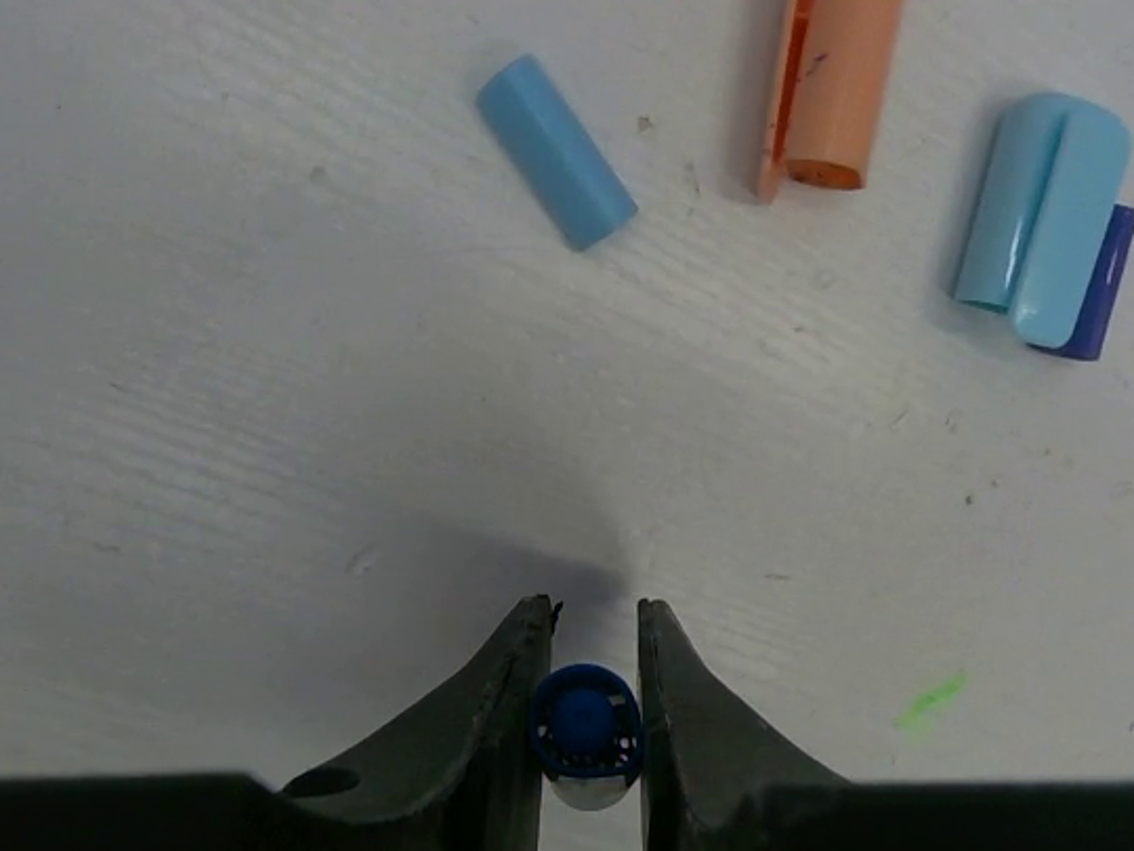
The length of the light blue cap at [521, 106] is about 3.1 cm.
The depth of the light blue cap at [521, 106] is 13.1 cm.
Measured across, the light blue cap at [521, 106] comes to 1.2 cm.
